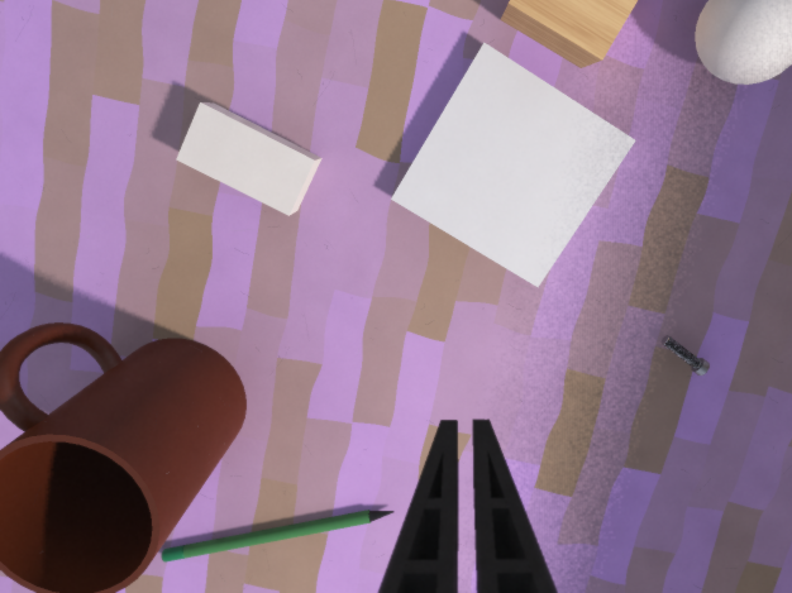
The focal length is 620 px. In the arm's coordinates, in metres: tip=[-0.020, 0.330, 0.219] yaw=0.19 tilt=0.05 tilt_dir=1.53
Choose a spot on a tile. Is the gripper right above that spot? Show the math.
Tile: pixel (511, 166)
Spot straight below the gripper: (458, 245)
Offset right in the picture ~ 0.028 m
Offset up in the picture ~ 0.043 m
Picture right, in the arm's axes = (cos(yaw), sin(yaw)) = (cos(0.19), sin(0.19)) = (0.982, 0.189)
Picture up, in the arm's axes = (-sin(yaw), cos(yaw)) = (-0.189, 0.982)
Move = offset right * picture right + offset up * picture up = 0.028 * (0.982, 0.189) + 0.043 * (-0.189, 0.982) = (0.019, 0.048) m
Goal = tip + move = (-0.020, 0.330) + (0.019, 0.048) = (-0.001, 0.378) m
Length of the move = sqrt(0.019**2 + 0.048**2) = 0.052 m
Lined up (within 0.02 m)? 0.052 >= 0.02, so no
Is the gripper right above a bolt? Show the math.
Bolt: pixel (686, 355)
Spot straight below the gripper: (458, 245)
Offset right in the picture ~ 0.124 m
Offset up in the picture ~ -0.063 m
Picture right, in the arm's axes = (cos(yaw), sin(yaw)) = (cos(0.19), sin(0.19)) = (0.982, 0.189)
Picture up, in the arm's axes = (-sin(yaw), cos(yaw)) = (-0.189, 0.982)
Move = offset right * picture right + offset up * picture up = 0.124 * (0.982, 0.189) + (-0.063) * (-0.189, 0.982) = (0.134, -0.038) m
Goal = tip + move = (-0.020, 0.330) + (0.134, -0.038) = (0.114, 0.292) m
Length of the move = sqrt(0.134**2 + (-0.038)**2) = 0.139 m
Lined up (within 0.02 m)? 0.139 >= 0.02, so no
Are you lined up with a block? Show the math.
Block: pixel (248, 158)
Spot straight below the gripper: (458, 245)
Offset right in the picture ~ -0.104 m
Offset up in the picture ~ 0.049 m
Picture right, in the arm's axes = (cos(yaw), sin(yaw)) = (cos(0.19), sin(0.19)) = (0.982, 0.189)
Picture up, in the arm's axes = (-sin(yaw), cos(yaw)) = (-0.189, 0.982)
Move = offset right * picture right + offset up * picture up = -0.104 * (0.982, 0.189) + 0.049 * (-0.189, 0.982) = (-0.111, 0.028) m
Goal = tip + move = (-0.020, 0.330) + (-0.111, 0.028) = (-0.131, 0.358) m
Length of the move = sqrt((-0.111)**2 + 0.028**2) = 0.114 m
Lined up (within 0.02 m)? 0.114 >= 0.02, so no
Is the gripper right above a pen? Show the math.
Pen: pixel (272, 535)
Spot straight below the gripper: (458, 245)
Offset right in the picture ~ -0.112 m
Offset up in the picture ~ -0.171 m
Picture right, in the arm's axes = (cos(yaw), sin(yaw)) = (cos(0.19), sin(0.19)) = (0.982, 0.189)
Picture up, in the arm's axes = (-sin(yaw), cos(yaw)) = (-0.189, 0.982)
Move = offset right * picture right + offset up * picture up = -0.112 * (0.982, 0.189) + (-0.171) * (-0.189, 0.982) = (-0.078, -0.189) m
Goal = tip + move = (-0.020, 0.330) + (-0.078, -0.189) = (-0.098, 0.141) m
Length of the move = sqrt((-0.078)**2 + (-0.189)**2) = 0.204 m
Lined up (within 0.02 m)? 0.204 >= 0.02, so no
